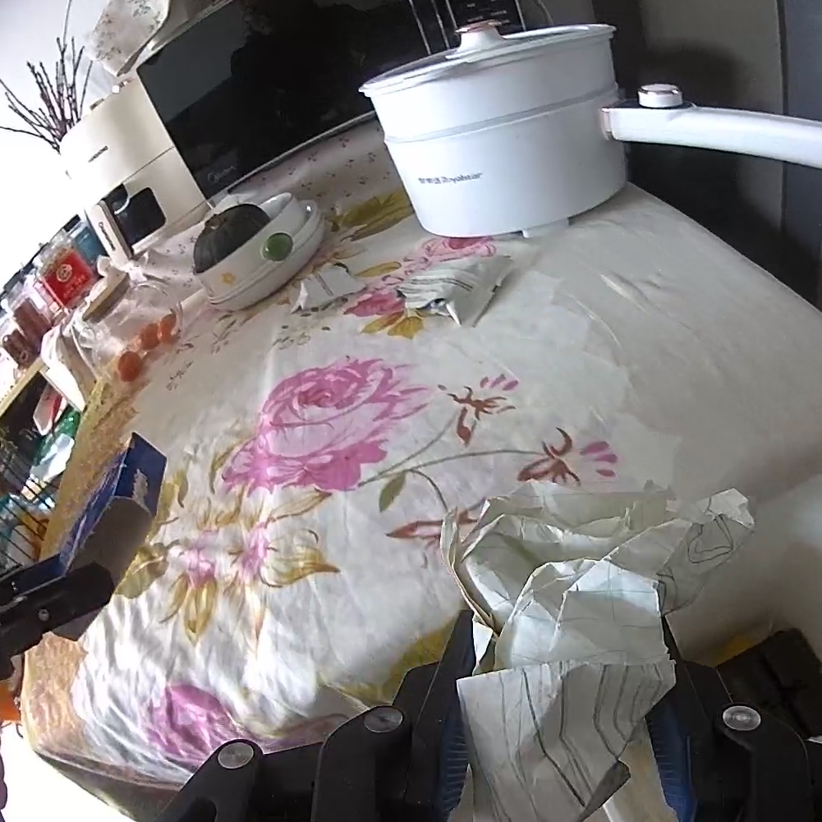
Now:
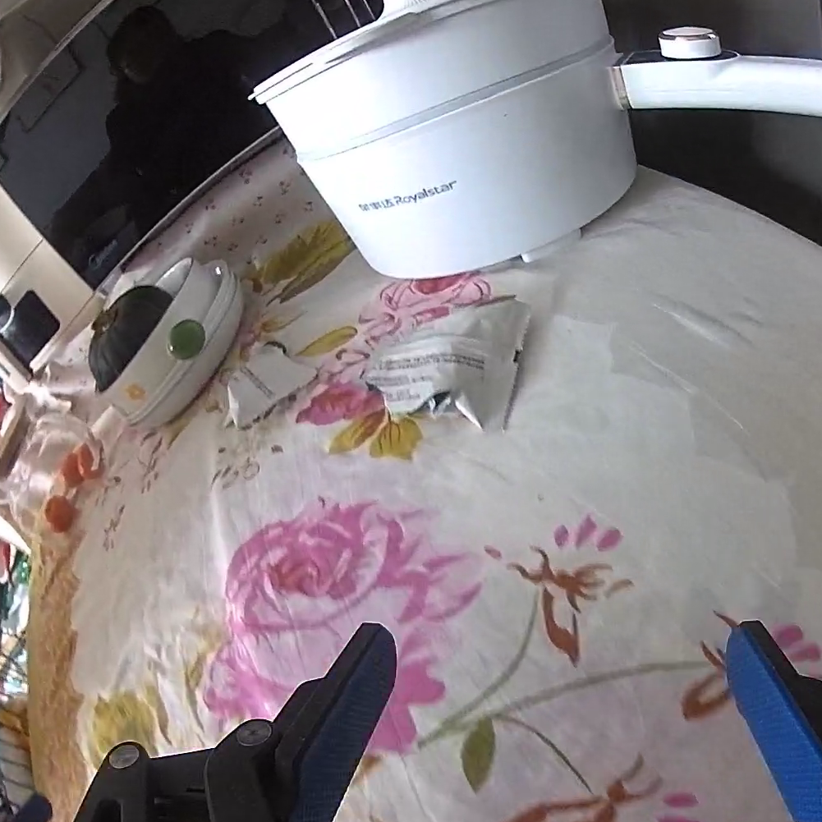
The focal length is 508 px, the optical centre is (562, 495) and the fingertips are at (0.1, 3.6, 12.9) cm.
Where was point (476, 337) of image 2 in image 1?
[472, 272]
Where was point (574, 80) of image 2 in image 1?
[577, 115]
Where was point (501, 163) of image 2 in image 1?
[516, 165]
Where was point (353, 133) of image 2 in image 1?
[423, 131]
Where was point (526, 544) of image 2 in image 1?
[462, 384]
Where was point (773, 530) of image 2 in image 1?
[611, 392]
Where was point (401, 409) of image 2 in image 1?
[413, 306]
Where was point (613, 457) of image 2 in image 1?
[531, 346]
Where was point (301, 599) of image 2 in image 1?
[316, 409]
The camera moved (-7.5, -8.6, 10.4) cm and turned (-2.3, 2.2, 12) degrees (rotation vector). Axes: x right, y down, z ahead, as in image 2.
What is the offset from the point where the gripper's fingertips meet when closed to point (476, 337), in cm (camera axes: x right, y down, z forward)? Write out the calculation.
Same point in image 1: (472, 272)
Lens distortion: too large to triangulate
Estimated depth ≈ 24.4 cm
Right of the camera ≈ -4.3 cm
Down from the camera ≈ -8.0 cm
From the fingertips = (right, down, depth) - fingertips = (-4.3, -8.0, 24.4) - (0.1, 3.6, 12.9) = (-4.4, -11.6, 11.5) cm
Between the fingers? no
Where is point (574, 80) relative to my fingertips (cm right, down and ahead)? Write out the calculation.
Same point in image 1: (577, 115)
Lens distortion: too large to triangulate
Estimated depth ≈ 20.3 cm
Right of the camera ≈ 0.6 cm
Down from the camera ≈ -22.1 cm
From the fingertips = (right, down, depth) - fingertips = (0.6, -22.1, 20.3) - (0.1, 3.6, 12.9) = (0.5, -25.7, 7.4) cm
Between the fingers? no
